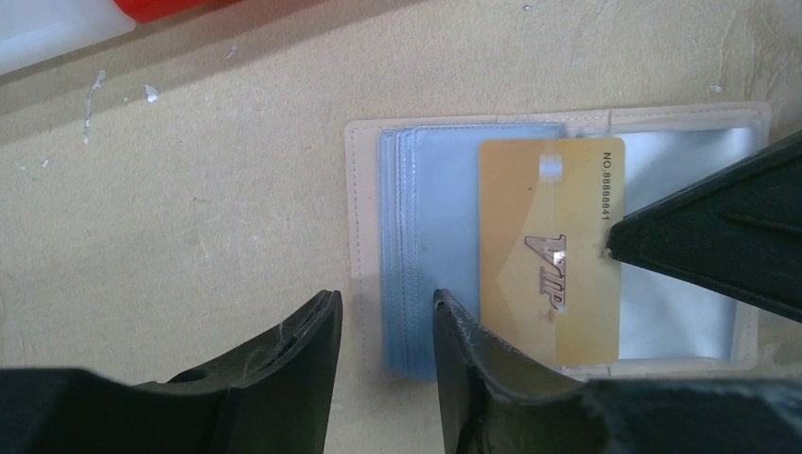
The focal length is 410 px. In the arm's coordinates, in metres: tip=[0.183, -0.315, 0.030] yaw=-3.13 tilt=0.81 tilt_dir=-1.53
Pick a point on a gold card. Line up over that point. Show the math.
Gold card: pixel (549, 180)
Going straight down, the gripper lands at: (388, 293)
Gap right in the picture ≈ 0.060 m
Gap up in the picture ≈ 0.044 m
Picture right, in the arm's axes = (cos(yaw), sin(yaw)) = (cos(-3.13), sin(-3.13)) = (-1.000, -0.012)
Picture up, in the arm's axes = (-sin(yaw), cos(yaw)) = (0.012, -1.000)
Move = gap right * picture right + gap up * picture up = 0.060 * (-1.000, -0.012) + 0.044 * (0.012, -1.000) = (-0.059, -0.045) m
New position = tip + move = (0.183, -0.315) + (-0.059, -0.045) = (0.124, -0.360) m
Length of the move = sqrt((-0.059)^2 + (-0.045)^2) = 0.074 m
Already lined up (within 0.02 m)? 0.074 >= 0.02, so no
